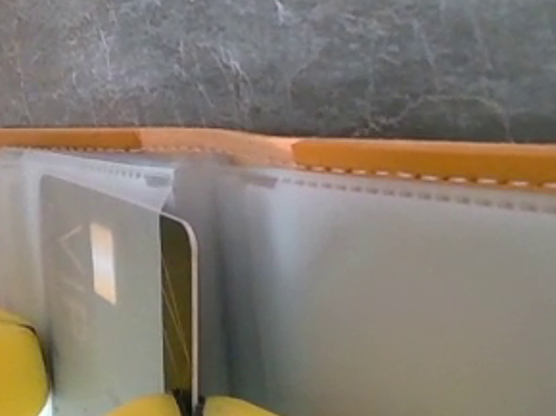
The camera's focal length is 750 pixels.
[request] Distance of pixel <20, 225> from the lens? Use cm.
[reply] Pixel <20, 225> sits about 14.4 centimetres away.
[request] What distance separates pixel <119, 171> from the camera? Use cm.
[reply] The depth is 11.3 centimetres.
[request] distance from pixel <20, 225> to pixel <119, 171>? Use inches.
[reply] It comes to 1.7 inches.
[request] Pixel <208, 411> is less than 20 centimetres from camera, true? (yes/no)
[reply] Yes
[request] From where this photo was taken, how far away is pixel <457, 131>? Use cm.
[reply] Somewhere near 8.4 centimetres.
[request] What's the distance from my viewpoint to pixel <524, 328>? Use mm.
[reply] Somewhere near 75 millimetres.
